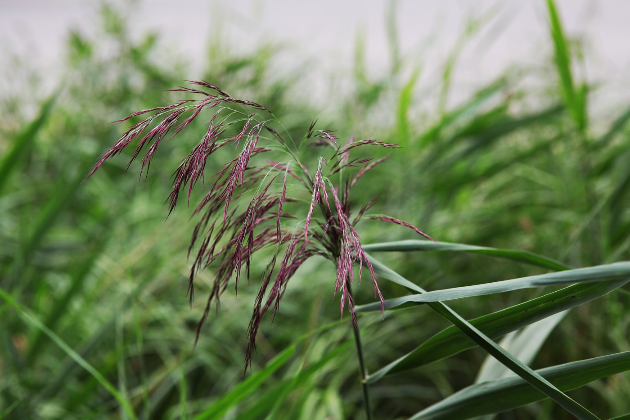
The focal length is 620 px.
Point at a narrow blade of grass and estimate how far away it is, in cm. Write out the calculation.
Position in the image: (286, 386)
Endpoints: (241, 417), (349, 341)
Size in pixels = sqrt((349 - 241)**2 + (417 - 341)**2) = 132 px
Actual size ~ 11.0 cm
Depth = focal length * actual size / size in pixels = 620 * 11.0 / 132 = 51.7 cm
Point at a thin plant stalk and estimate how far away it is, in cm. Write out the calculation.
Position in the image: (361, 365)
Endpoints: (347, 281), (370, 419)
Size in pixels = sqrt((370 - 347)**2 + (419 - 281)**2) = 140 px
Actual size ~ 9.5 cm
Depth = focal length * actual size / size in pixels = 620 * 9.5 / 140 = 42.1 cm
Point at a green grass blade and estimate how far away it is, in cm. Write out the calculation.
Position in the image: (501, 355)
Endpoints: (370, 259), (597, 417)
Size in pixels = sqrt((597 - 370)**2 + (417 - 259)**2) = 277 px
Actual size ~ 15.5 cm
Depth = focal length * actual size / size in pixels = 620 * 15.5 / 277 = 34.7 cm
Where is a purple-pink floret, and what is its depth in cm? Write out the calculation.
Position in the image: (257, 202)
Endpoints: (138, 111), (383, 303)
Size in pixels = sqrt((383 - 138)**2 + (303 - 111)**2) = 311 px
Actual size ~ 19.0 cm
Depth = focal length * actual size / size in pixels = 620 * 19.0 / 311 = 37.9 cm
